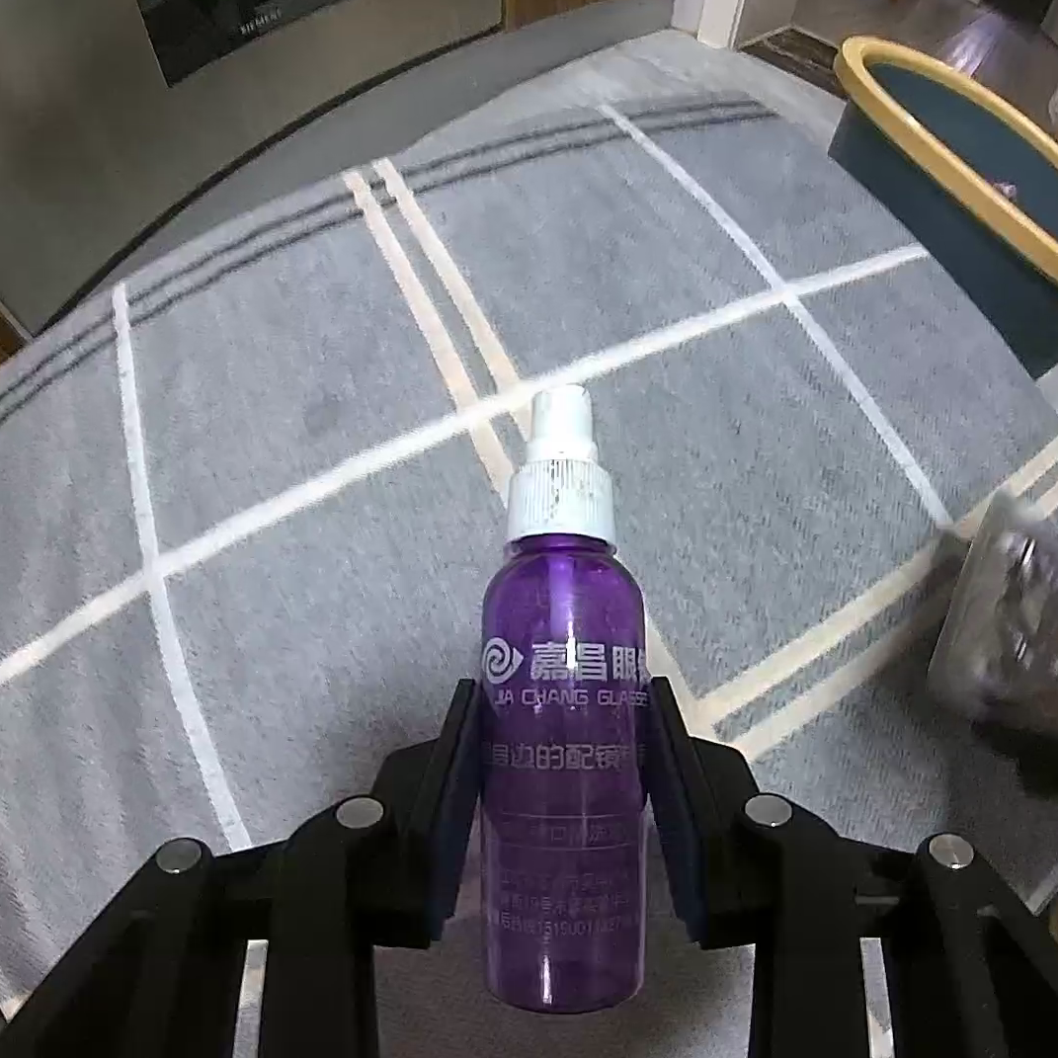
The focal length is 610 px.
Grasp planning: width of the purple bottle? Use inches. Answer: 1.1
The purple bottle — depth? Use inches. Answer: 4.1
